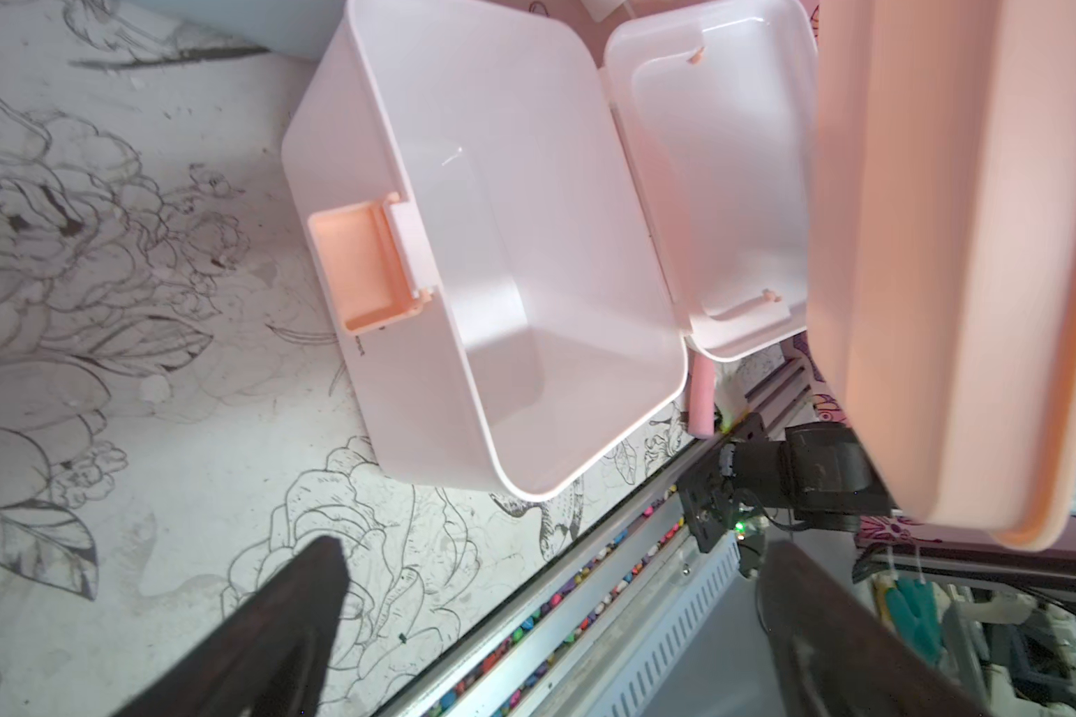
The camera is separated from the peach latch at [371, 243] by 0.18 m.
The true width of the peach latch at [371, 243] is 0.04 m.
